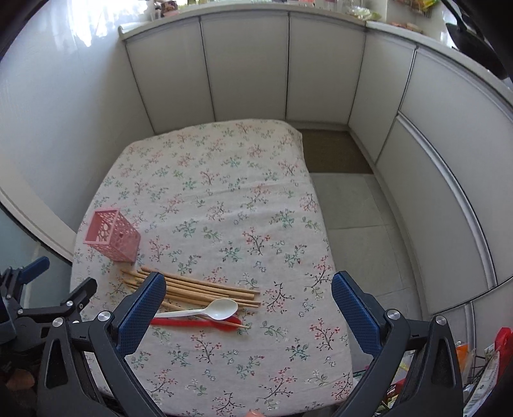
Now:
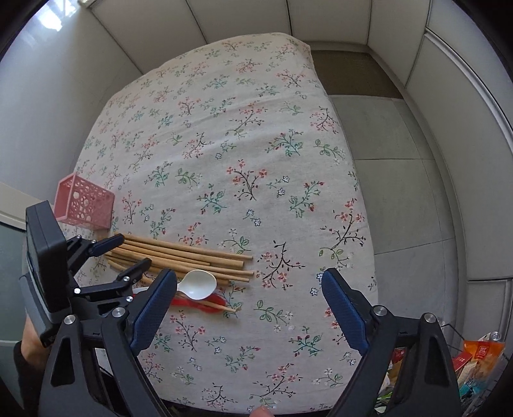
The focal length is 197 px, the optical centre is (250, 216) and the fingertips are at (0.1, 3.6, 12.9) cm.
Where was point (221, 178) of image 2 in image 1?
[238, 238]
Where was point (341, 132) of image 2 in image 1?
[319, 211]
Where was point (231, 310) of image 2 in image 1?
[245, 328]
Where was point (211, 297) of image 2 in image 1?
[230, 318]
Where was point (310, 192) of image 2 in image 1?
[298, 252]
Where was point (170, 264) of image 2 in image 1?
[195, 294]
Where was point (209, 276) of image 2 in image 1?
[231, 302]
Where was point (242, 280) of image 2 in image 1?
[253, 306]
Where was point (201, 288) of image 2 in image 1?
[224, 311]
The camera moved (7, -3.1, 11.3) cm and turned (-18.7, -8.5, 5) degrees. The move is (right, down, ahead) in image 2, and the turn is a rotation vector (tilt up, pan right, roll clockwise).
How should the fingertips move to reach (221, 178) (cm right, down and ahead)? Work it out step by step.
Match in image 1: (238, 238)
Lens distortion: small
Corrected for the turn = (238, 238) rotated by (18.7, 8.5, -5) degrees = (267, 173)
Parallax in x = 267 - 221 = 46 px
Pixels from centre = 267 - 250 = 17 px
Depth = (focal length × move right - pixels from centre × move ahead) / parallax = (197 × 7 - 17 × 11.3) / 46 = (1379 - 192.1) / 46 = 1186.9 / 46 = 25.8 cm
Right of the camera ≈ -3.9 cm
Down from the camera ≈ -5.2 cm
Offset = (right, down, depth) - fingertips = (-3.9, -5.2, 25.8) - (0.1, 3.6, 12.9) = (-4.0, -8.8, 12.9) cm
If I closed now, would that point be between the fingertips? no
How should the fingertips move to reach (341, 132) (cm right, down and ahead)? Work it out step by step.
Match in image 1: (319, 211)
Lens distortion: too large to triangulate
Depth by eye ≈ 25.3 cm
Right of the camera ≈ 13.6 cm
Down from the camera ≈ -12.5 cm
Offset = (right, down, depth) - fingertips = (13.6, -12.5, 25.3) - (0.1, 3.6, 12.9) = (13.5, -16.1, 12.4) cm
If I closed now, would that point be between the fingertips? no
